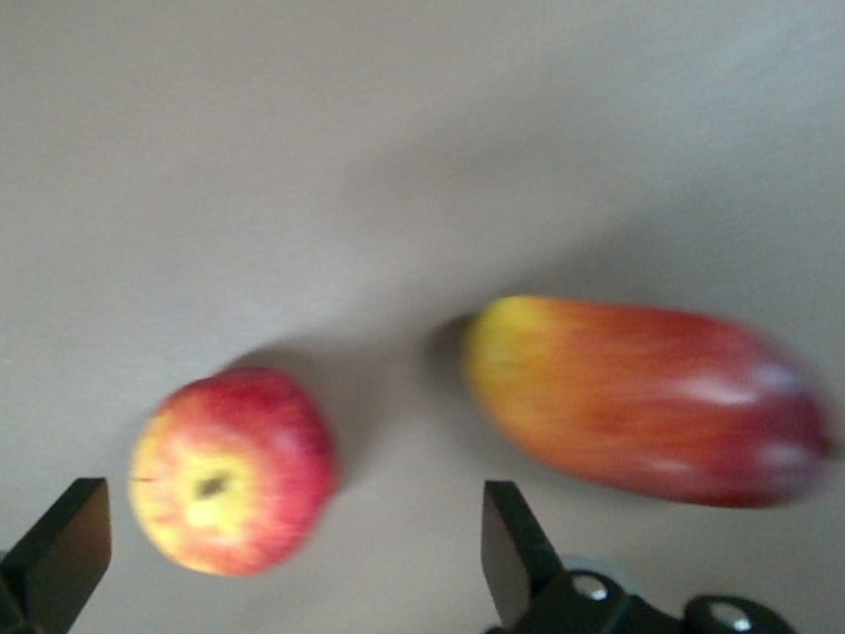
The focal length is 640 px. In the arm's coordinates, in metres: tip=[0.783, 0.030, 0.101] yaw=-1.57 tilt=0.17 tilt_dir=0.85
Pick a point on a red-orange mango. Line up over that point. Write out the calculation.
Red-orange mango: pixel (648, 399)
Where the gripper would land: (326, 458)
Gap right in the picture ≈ 0.104 m
Gap up in the picture ≈ 0.021 m
Picture right, in the arm's axes = (cos(yaw), sin(yaw)) = (cos(-1.57), sin(-1.57)) = (0.001, -1.000)
Picture up, in the arm's axes = (-sin(yaw), cos(yaw)) = (1.000, 0.001)
Move = gap right × picture right + gap up × picture up = 0.104 × (0.001, -1.000) + 0.021 × (1.000, 0.001) = (0.021, -0.104) m
New position = tip + move = (0.783, 0.030) + (0.021, -0.104) = (0.804, -0.074) m
Distance to move = √(0.021² + (-0.104)²) = 0.106 m
Lined up to begin with (within 0.02 m)? 0.106 ≥ 0.02, so no
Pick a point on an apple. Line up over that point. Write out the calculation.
Apple: pixel (237, 473)
Where the gripper would land: (326, 458)
Gap right in the picture ≈ -0.028 m
Gap up in the picture ≈ -0.002 m
Picture right, in the arm's axes = (cos(yaw), sin(yaw)) = (cos(-1.57), sin(-1.57)) = (0.001, -1.000)
Picture up, in the arm's axes = (-sin(yaw), cos(yaw)) = (1.000, 0.001)
Move = gap right × picture right + gap up × picture up = -0.028 × (0.001, -1.000) + (-0.002) × (1.000, 0.001) = (-0.002, 0.028) m
New position = tip + move = (0.783, 0.030) + (-0.002, 0.028) = (0.781, 0.058) m
Distance to move = √((-0.002)² + 0.028²) = 0.028 m
Lined up to begin with (within 0.02 m)? 0.028 ≥ 0.02, so no
